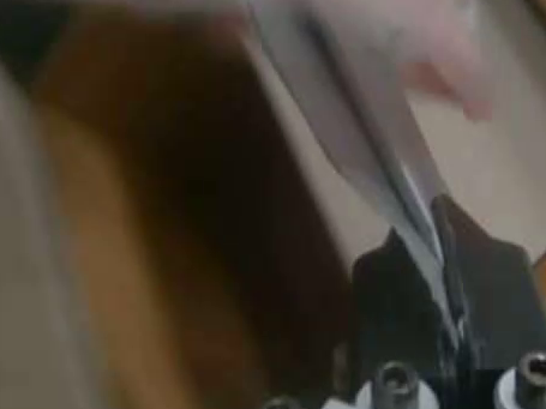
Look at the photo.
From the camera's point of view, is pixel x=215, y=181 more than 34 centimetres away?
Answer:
yes
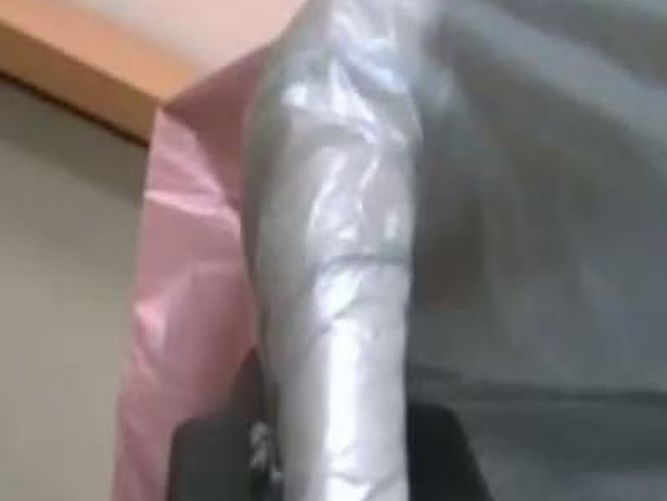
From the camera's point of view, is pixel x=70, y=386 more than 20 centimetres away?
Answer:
yes
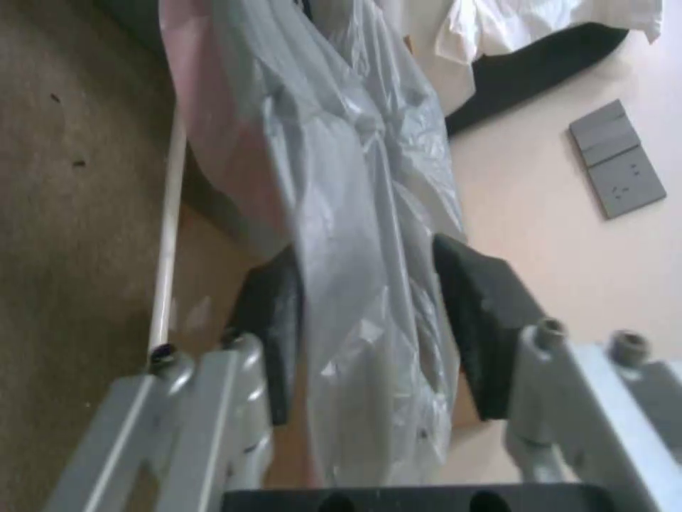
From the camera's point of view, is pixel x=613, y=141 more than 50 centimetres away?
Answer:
yes
